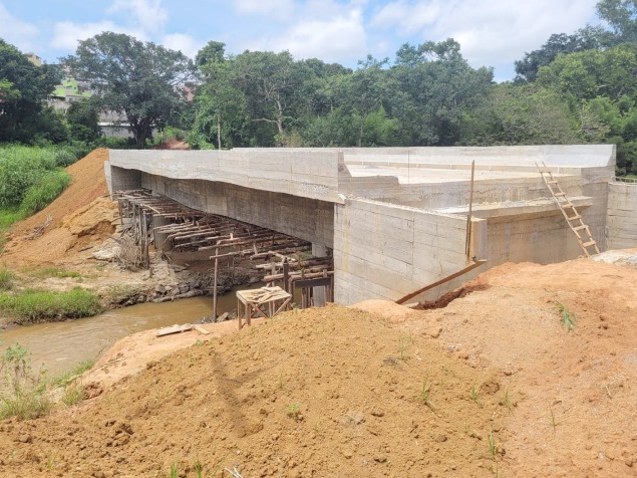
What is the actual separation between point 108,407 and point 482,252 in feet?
19.0

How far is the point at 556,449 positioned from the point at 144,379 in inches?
201

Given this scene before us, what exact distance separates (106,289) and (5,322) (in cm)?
361

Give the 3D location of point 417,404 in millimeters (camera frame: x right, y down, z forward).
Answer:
(1034, 1716, 5349)

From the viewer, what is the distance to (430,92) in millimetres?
33391

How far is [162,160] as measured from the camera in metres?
20.0

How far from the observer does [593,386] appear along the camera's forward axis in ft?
18.4

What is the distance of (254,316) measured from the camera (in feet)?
45.6

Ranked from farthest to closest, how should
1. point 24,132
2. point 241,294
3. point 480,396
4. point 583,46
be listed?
point 583,46 > point 24,132 > point 241,294 > point 480,396

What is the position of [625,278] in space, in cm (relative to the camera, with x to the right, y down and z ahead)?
(525, 68, 876)

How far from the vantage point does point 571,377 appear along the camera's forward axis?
5844mm

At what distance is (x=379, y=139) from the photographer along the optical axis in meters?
34.9

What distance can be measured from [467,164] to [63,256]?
18.1 metres

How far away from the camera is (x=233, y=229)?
56.6 feet

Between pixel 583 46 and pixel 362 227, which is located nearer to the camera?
pixel 362 227

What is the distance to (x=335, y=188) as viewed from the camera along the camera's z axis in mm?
11020

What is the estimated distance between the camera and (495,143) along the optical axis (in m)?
30.7

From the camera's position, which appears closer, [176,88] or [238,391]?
[238,391]

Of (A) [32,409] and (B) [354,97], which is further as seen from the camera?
(B) [354,97]

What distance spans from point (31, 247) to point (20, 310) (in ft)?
29.8

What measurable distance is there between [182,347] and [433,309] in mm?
4309

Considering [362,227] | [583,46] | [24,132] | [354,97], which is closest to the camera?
[362,227]

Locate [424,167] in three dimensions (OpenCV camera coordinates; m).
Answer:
(3.98, -2.69, 19.24)
